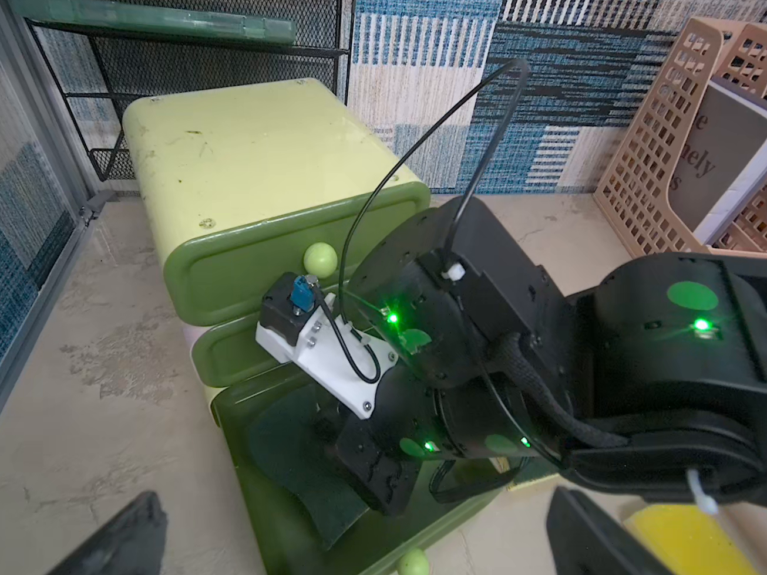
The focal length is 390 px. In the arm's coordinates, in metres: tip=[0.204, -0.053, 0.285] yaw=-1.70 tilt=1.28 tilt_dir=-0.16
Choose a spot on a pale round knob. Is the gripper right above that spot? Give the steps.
Pale round knob: pixel (413, 567)
Going straight down, the gripper lands: below the image
Gap right in the image: about 0.059 m
Gap up in the image: about 0.048 m
Image right, in the arm's axes = (cos(yaw), sin(yaw)) = (cos(-1.70), sin(-1.70)) = (-0.129, -0.992)
Image up, in the arm's axes = (-sin(yaw), cos(yaw)) = (0.992, -0.129)
Move = gap right * image right + gap up * image up = 0.059 * (-0.129, -0.992) + 0.048 * (0.992, -0.129) = (0.040, -0.065) m
Goal = tip + move = (0.204, -0.053) + (0.040, -0.065) = (0.244, -0.118) m
Length of the move = sqrt(0.040^2 + (-0.065)^2) = 0.076 m
Lined up (within 0.02 m)? 0.076 >= 0.02, so no
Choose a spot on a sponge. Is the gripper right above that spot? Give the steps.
Sponge: pixel (293, 465)
Going straight down, the gripper lands: below the image
Gap right in the image: about -0.040 m
Gap up in the image: about 0.118 m
Image right, in the arm's axes = (cos(yaw), sin(yaw)) = (cos(-1.70), sin(-1.70)) = (-0.129, -0.992)
Image up, in the arm's axes = (-sin(yaw), cos(yaw)) = (0.992, -0.129)
Move = gap right * image right + gap up * image up = -0.040 * (-0.129, -0.992) + 0.118 * (0.992, -0.129) = (0.122, 0.024) m
Goal = tip + move = (0.204, -0.053) + (0.122, 0.024) = (0.326, -0.029) m
Length of the move = sqrt(0.122^2 + 0.024^2) = 0.124 m
Lined up (within 0.02 m)? 0.124 >= 0.02, so no
